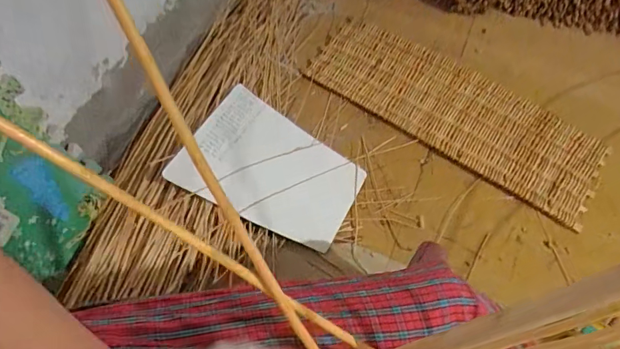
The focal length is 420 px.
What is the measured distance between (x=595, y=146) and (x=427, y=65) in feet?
1.341

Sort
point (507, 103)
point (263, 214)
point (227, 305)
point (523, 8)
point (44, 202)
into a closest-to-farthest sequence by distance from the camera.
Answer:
point (227, 305) < point (44, 202) < point (263, 214) < point (507, 103) < point (523, 8)

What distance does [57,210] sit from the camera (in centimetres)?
72.2

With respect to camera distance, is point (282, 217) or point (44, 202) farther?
point (282, 217)

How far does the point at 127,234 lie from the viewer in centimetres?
73.3

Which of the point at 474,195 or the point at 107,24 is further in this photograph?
the point at 474,195

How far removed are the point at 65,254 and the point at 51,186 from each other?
132 millimetres

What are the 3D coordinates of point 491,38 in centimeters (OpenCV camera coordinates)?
(47.2, -35.5, 108.2)

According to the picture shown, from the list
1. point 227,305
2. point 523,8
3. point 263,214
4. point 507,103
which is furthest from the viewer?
point 523,8

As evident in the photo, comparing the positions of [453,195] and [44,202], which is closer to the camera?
[44,202]

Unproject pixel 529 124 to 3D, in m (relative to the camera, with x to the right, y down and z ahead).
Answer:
(0.493, -0.111, 0.934)

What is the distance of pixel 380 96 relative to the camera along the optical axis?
98.4cm

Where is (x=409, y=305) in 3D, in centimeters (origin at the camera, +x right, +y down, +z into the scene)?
(10.0, 13.2, 42.0)

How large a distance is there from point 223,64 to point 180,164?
29.4cm

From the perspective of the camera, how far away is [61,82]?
702mm

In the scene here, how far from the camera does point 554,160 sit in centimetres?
90.0

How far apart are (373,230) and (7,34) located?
0.699 m

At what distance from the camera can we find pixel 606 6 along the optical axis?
1.026 meters

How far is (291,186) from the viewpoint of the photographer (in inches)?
33.71

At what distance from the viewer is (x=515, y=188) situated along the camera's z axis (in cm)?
88.4

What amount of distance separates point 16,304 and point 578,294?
37.8 centimetres

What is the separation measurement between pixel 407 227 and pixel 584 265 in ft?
1.136

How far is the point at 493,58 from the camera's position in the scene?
1.098 meters
